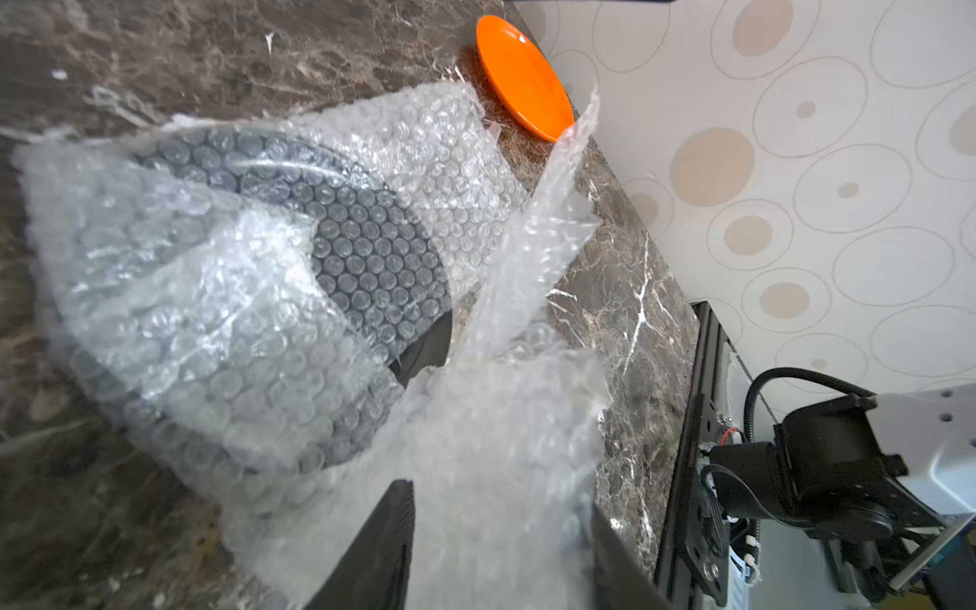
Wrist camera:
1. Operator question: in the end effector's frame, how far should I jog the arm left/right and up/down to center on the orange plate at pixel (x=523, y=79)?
Move 4.7 centimeters right and 12.8 centimeters up.
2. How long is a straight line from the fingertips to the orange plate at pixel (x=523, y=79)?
42.5 centimeters, roughly.
